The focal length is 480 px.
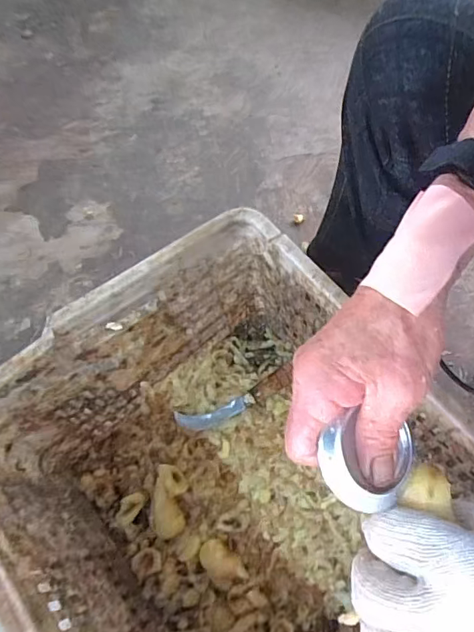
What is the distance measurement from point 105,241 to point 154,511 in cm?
44.0

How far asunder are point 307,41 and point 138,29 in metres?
0.39

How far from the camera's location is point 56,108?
96.0 centimetres

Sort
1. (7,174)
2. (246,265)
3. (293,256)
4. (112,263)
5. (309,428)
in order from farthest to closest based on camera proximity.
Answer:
1. (7,174)
2. (112,263)
3. (246,265)
4. (293,256)
5. (309,428)

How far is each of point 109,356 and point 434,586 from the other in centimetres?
39.6

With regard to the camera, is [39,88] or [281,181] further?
[39,88]

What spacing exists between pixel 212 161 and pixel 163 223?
0.522 feet

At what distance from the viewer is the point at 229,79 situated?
0.99 metres

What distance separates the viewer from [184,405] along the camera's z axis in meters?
0.65

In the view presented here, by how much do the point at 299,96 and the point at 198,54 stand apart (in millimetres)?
259

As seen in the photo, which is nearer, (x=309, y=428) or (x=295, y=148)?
(x=309, y=428)

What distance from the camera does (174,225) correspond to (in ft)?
2.76

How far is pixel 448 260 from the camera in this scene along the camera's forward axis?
0.23 metres

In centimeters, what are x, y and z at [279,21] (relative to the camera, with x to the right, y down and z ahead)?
(10.3, -70.8, 106.8)

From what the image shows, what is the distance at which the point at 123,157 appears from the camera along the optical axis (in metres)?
0.92

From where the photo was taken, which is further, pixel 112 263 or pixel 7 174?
pixel 7 174

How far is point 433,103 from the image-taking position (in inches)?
12.01

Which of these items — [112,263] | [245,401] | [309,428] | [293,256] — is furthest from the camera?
[112,263]

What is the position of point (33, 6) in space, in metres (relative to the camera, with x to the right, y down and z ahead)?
(-0.481, -0.745, 1.143)

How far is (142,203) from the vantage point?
856 mm

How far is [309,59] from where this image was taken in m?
1.01

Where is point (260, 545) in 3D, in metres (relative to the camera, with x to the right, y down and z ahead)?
(0.032, 0.260, 0.578)

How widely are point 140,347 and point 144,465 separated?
184 millimetres
